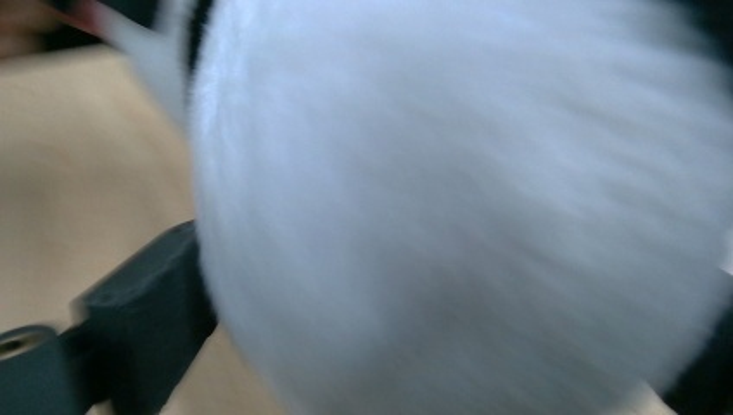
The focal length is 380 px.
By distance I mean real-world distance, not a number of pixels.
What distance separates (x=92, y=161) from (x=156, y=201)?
79 mm

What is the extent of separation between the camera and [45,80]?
1.259 ft

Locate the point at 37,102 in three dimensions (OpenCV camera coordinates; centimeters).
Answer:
(-31.1, -10.0, 35.4)

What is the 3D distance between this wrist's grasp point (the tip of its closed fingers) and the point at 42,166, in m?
0.318

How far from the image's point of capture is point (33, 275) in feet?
0.731

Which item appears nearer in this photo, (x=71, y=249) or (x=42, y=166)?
(x=71, y=249)

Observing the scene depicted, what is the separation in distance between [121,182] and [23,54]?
0.398 ft

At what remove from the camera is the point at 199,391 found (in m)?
0.181

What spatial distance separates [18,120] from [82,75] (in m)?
0.090

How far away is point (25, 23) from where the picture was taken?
17.0cm

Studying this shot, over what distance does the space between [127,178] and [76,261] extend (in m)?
0.078

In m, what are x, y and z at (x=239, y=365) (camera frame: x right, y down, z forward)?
(-0.064, 0.080, 0.190)

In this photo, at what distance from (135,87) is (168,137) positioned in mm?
105

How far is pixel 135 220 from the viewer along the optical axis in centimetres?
25.7

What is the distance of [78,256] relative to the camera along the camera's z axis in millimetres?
234

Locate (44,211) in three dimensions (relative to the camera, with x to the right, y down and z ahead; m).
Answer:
(-0.223, 0.002, 0.258)

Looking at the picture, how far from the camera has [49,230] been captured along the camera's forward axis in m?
0.247

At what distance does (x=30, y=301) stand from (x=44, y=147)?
16.0 cm

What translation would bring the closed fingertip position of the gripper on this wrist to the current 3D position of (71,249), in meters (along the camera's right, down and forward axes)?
(-0.196, 0.018, 0.125)

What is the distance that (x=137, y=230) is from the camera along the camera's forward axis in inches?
9.84

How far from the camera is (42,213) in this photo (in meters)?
0.258
